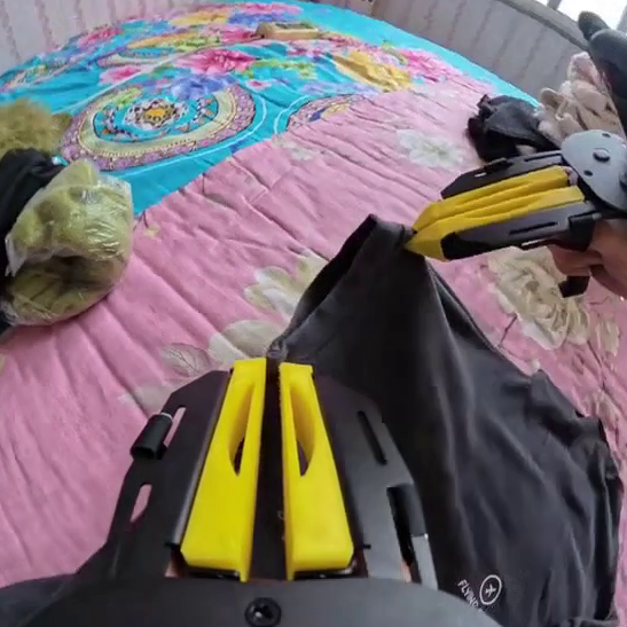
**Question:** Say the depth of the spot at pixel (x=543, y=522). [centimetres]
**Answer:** 22.3

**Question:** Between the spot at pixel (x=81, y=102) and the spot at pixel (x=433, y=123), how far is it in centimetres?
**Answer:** 63.8

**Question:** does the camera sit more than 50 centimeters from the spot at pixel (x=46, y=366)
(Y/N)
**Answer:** N

